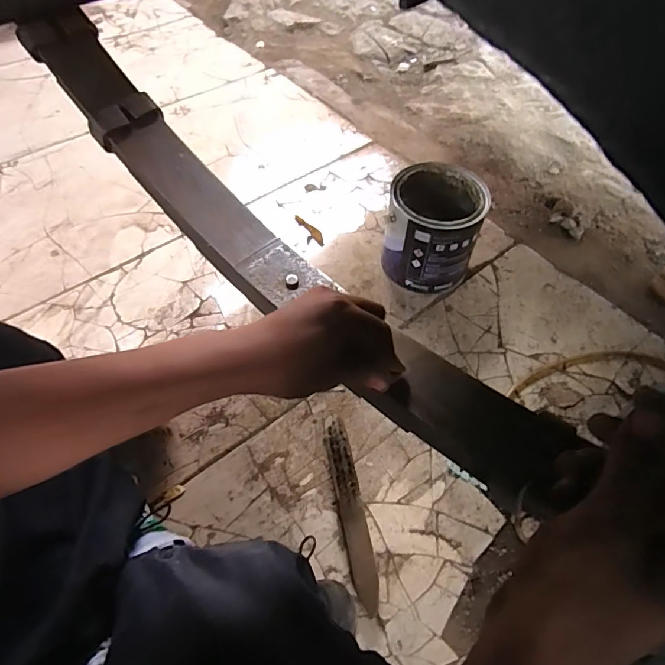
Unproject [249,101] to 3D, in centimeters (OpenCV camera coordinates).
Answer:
(-18.7, -52.2, 103.8)

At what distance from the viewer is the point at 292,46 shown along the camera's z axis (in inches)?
45.90

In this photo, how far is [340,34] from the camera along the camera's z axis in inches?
47.48

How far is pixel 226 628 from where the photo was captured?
351 millimetres

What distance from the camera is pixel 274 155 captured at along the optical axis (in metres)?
0.948

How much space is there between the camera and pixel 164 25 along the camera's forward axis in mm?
1209

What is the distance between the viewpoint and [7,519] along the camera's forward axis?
1.316 ft

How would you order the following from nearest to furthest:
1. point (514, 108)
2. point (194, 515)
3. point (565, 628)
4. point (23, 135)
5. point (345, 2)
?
point (565, 628) < point (194, 515) < point (23, 135) < point (514, 108) < point (345, 2)

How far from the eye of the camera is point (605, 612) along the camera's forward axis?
6.99 inches

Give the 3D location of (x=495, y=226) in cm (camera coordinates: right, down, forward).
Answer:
(30.0, -19.5, 83.1)

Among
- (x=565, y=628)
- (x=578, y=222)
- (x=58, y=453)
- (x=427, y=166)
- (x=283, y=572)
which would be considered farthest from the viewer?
(x=578, y=222)

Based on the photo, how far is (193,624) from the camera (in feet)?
1.168

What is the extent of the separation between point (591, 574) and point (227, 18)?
142.5 centimetres

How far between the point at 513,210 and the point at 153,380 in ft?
2.493

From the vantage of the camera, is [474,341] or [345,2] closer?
[474,341]

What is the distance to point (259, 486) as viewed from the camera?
58.4 cm

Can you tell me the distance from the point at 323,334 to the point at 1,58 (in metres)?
1.196

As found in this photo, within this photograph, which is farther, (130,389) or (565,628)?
(130,389)

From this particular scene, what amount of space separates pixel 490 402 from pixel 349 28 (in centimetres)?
123.3

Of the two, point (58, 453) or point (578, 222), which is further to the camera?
point (578, 222)

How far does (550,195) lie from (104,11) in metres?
1.222

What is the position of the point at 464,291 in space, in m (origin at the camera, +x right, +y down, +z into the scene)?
(0.219, -0.067, 0.746)

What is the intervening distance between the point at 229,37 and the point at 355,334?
1189 millimetres
